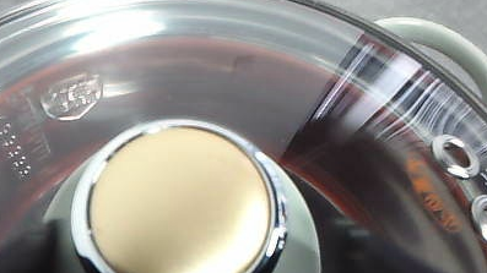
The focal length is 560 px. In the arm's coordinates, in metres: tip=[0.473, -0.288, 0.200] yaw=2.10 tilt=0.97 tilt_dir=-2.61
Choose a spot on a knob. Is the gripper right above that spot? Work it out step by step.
Knob: at (178, 212)
Going straight down, the gripper lands at: (196, 235)
Error right in the picture ≈ -0.004 m
Error up in the picture ≈ 0.000 m
Picture right, in the arm's axes = (cos(yaw), sin(yaw)) = (cos(2.10), sin(2.10)) = (-0.505, 0.863)
Picture up, in the arm's axes = (-sin(yaw), cos(yaw)) = (-0.863, -0.505)
Move = error right × picture right + error up × picture up = -0.004 × (-0.505, 0.863) + 0.000 × (-0.863, -0.505) = (0.002, -0.003) m
New position = tip + move = (0.473, -0.288) + (0.002, -0.003) = (0.475, -0.291) m
Distance to move = √(0.002² + (-0.003)²) = 0.004 m
Lined up (within 0.02 m)? 0.004 < 0.02, so yes
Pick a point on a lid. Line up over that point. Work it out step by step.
Lid: at (164, 63)
Going straight down, the gripper lands at: (196, 235)
Error right in the picture ≈ -0.013 m
Error up in the picture ≈ 0.095 m
Picture right, in the arm's axes = (cos(yaw), sin(yaw)) = (cos(2.10), sin(2.10)) = (-0.505, 0.863)
Picture up, in the arm's axes = (-sin(yaw), cos(yaw)) = (-0.863, -0.505)
Move = error right × picture right + error up × picture up = -0.013 × (-0.505, 0.863) + 0.095 × (-0.863, -0.505) = (-0.075, -0.059) m
New position = tip + move = (0.473, -0.288) + (-0.075, -0.059) = (0.398, -0.347) m
Distance to move = √((-0.075)² + (-0.059)²) = 0.095 m
Lined up before moving (within 0.02 m)? 0.095 ≥ 0.02, so no
